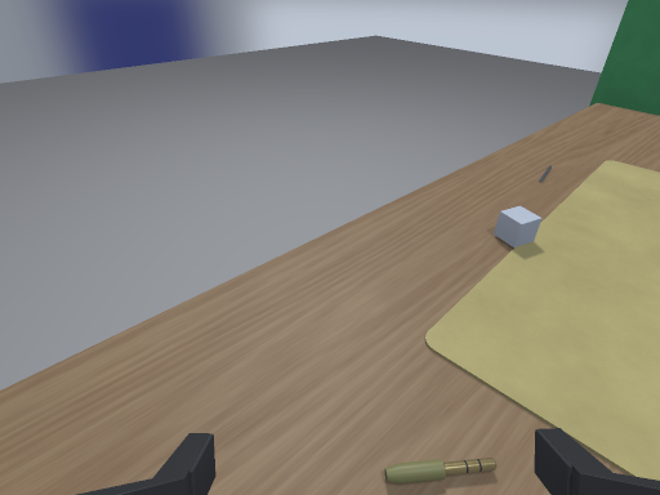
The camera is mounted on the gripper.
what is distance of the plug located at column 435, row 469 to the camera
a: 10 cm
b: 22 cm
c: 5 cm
b
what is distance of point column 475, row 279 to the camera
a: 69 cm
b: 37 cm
b
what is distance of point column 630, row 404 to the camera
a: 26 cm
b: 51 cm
a
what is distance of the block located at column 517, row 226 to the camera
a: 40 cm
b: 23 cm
a
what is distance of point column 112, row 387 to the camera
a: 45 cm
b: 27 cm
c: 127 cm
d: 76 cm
b
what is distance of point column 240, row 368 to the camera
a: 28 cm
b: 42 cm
a
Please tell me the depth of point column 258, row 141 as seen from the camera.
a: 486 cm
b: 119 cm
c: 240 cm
c
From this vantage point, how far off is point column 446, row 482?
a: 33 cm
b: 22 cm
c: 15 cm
b
